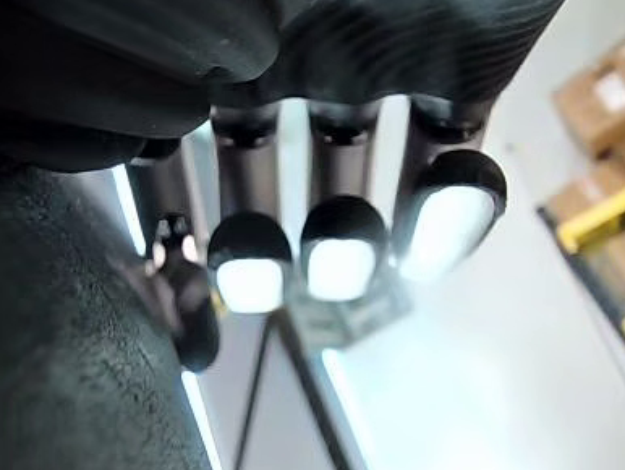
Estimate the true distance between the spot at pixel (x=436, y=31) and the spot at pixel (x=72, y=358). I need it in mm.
73 mm
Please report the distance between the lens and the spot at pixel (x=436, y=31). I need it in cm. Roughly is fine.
8 cm
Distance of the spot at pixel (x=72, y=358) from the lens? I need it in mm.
54 mm
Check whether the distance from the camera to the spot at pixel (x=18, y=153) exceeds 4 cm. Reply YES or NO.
YES
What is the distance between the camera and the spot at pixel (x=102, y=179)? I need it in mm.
111 mm
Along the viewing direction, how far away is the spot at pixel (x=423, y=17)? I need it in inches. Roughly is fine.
3 in
